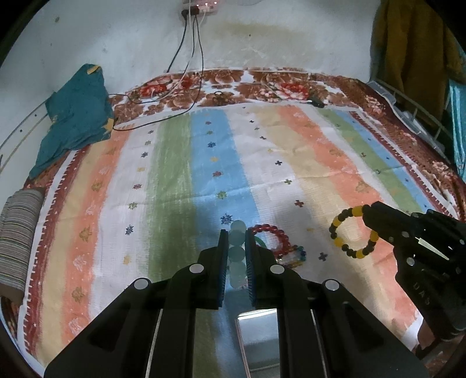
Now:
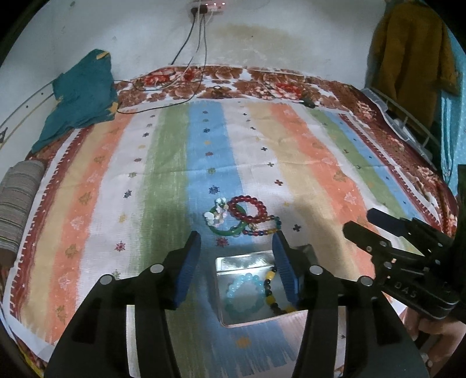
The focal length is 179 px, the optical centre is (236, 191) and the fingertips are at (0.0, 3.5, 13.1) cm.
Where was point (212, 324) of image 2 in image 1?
[237, 371]
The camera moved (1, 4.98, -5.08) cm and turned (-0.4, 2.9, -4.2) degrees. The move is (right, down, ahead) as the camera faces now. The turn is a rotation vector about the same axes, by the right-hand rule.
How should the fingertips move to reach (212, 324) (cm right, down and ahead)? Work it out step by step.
Match in image 1: (237, 371)
Lens distortion: too large to triangulate
Estimated depth ~ 20.0 cm
Right of the camera ~ -3.3 cm
Down from the camera ~ 18.7 cm
From the fingertips = (right, down, depth) - fingertips = (-3.3, 18.7, 20.0) - (0.0, 3.5, 13.1) = (-3.3, 15.2, 6.9) cm
If I closed now, would that point be between the fingertips? no
